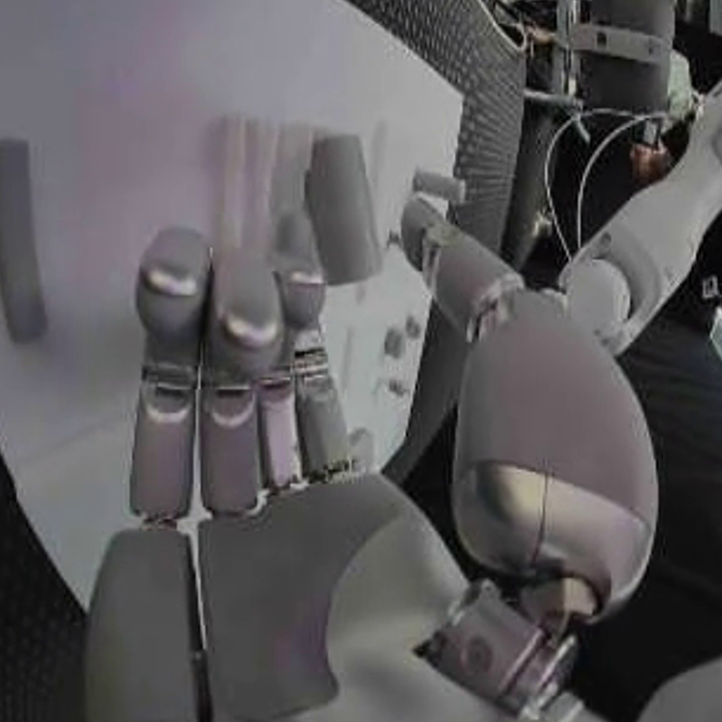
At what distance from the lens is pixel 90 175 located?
0.250ft

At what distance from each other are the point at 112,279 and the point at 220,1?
3.87 inches

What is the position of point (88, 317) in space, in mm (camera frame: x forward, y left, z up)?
(93, 103, 9)

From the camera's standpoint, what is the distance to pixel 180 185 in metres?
0.10

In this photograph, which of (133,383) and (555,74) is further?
(555,74)

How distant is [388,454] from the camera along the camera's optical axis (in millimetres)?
403

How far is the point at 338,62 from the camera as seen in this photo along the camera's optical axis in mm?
140

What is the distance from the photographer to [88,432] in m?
0.11

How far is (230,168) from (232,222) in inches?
0.74

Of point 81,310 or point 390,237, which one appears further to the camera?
point 390,237

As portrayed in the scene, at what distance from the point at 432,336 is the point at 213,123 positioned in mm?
335

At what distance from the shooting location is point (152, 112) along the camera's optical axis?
0.08m

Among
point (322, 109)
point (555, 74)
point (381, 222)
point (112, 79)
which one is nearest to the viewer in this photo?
point (112, 79)

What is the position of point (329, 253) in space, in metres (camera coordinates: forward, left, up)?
(0.149, 0.015, 0.041)

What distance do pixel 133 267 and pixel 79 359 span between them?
0.121 feet

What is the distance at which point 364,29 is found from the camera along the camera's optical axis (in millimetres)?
143

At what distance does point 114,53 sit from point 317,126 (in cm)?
10.4

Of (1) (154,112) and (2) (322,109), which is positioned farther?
(2) (322,109)

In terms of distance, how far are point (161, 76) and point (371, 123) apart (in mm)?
131

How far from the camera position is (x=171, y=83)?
85 millimetres

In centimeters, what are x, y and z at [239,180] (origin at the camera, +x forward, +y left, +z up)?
(11.7, 5.1, 5.9)

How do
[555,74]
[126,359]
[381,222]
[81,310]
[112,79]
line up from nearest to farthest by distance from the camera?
[112,79] < [81,310] < [126,359] < [381,222] < [555,74]

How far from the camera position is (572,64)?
0.74 meters
